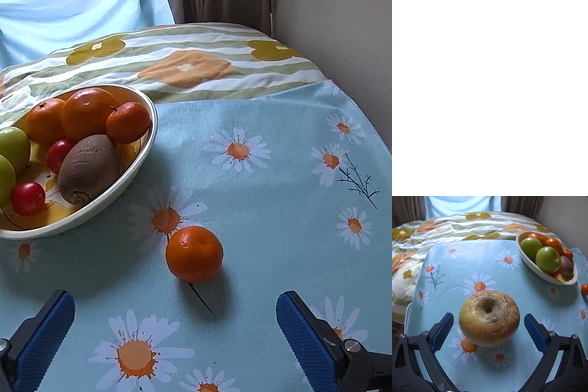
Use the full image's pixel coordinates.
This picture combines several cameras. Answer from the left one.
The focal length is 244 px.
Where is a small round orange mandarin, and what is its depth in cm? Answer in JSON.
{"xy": [194, 253], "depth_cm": 14.1}
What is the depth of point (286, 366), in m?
0.127
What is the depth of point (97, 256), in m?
0.178
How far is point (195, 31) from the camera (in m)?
0.785
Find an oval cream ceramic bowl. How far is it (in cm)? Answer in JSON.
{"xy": [147, 145], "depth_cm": 18.0}
